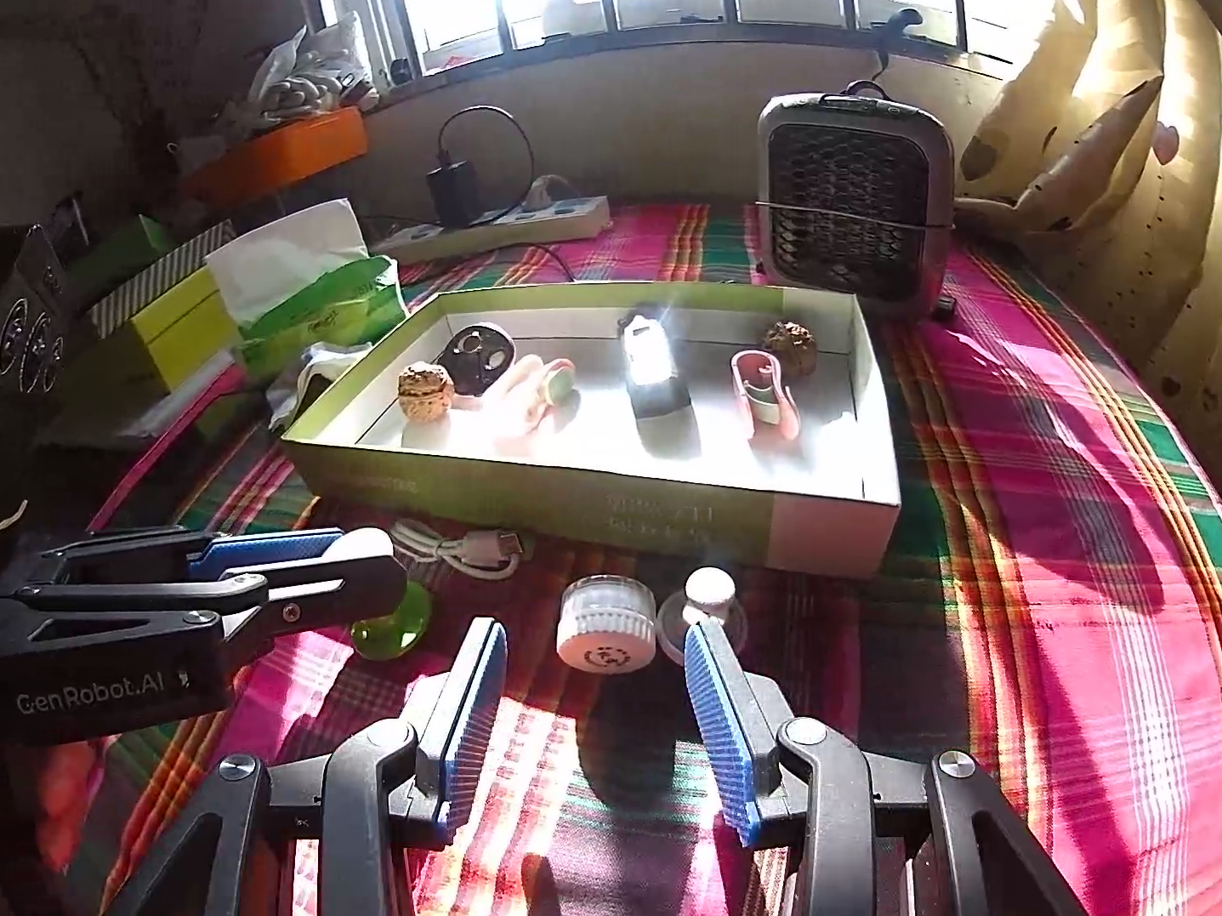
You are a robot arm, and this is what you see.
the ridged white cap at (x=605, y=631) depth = 12.9cm
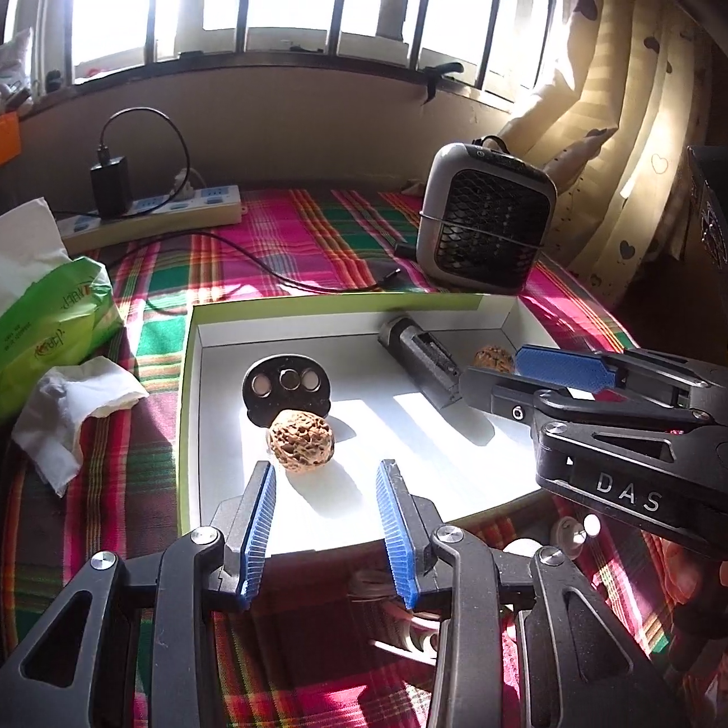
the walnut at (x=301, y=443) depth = 14.9cm
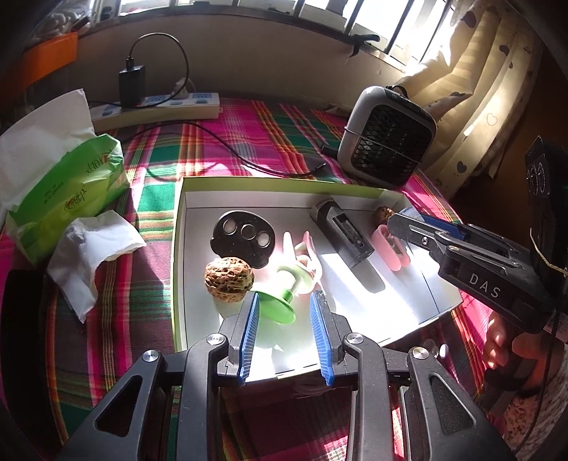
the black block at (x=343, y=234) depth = 18.3cm
